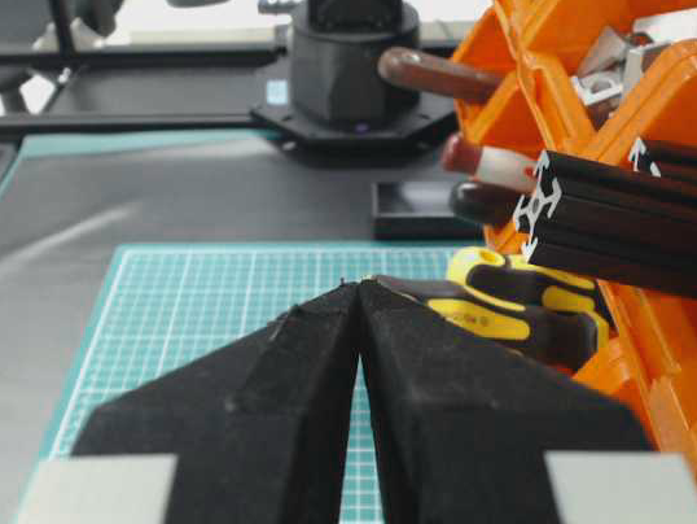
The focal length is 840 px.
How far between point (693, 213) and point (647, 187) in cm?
1.1

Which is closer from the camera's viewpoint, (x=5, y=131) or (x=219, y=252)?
(x=219, y=252)

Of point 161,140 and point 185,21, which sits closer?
point 161,140

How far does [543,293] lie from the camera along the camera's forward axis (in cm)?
31.8

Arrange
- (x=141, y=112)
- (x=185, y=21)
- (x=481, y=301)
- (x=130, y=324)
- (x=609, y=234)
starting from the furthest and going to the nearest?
(x=185, y=21), (x=141, y=112), (x=130, y=324), (x=481, y=301), (x=609, y=234)

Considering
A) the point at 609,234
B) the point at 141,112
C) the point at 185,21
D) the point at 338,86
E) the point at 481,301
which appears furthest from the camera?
the point at 185,21

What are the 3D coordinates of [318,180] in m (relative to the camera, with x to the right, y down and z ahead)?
(-0.024, -0.065, 0.674)

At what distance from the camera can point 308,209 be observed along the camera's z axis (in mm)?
642

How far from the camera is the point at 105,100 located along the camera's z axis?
807 millimetres

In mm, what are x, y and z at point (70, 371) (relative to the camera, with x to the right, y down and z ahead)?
(-170, 67, 513)

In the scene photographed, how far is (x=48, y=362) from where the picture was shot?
0.521 meters

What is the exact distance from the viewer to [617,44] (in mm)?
295

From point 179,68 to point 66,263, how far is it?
0.324m

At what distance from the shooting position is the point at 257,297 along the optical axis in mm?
559

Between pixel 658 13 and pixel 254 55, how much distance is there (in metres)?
0.604

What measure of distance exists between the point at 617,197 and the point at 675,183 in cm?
1.5

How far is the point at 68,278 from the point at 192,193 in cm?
12.5

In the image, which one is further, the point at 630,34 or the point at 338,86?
the point at 338,86

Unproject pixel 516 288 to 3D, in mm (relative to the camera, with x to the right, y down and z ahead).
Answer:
(63, 10, 317)

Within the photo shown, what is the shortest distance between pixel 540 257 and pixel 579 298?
0.454 ft

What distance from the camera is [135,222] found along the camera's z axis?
2.091 feet

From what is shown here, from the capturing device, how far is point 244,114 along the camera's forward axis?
0.754 m

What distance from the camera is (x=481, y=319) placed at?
296 millimetres
